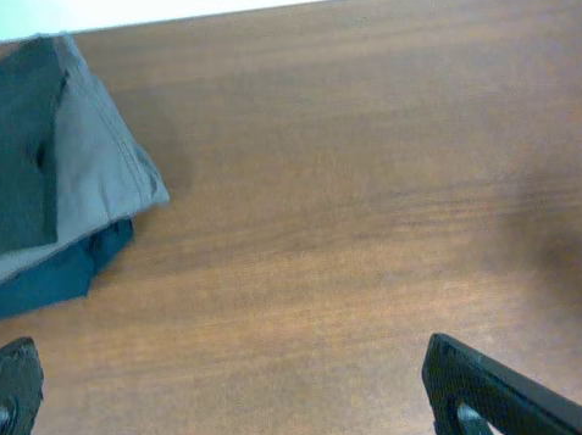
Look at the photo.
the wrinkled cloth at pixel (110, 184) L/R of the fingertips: Left.
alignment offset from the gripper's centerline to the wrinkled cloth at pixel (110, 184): Left by 4.4 inches, down by 2.2 inches.
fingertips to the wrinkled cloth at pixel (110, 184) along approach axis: 10.2 inches.
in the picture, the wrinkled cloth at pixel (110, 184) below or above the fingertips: Above.
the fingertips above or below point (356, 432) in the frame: Above.
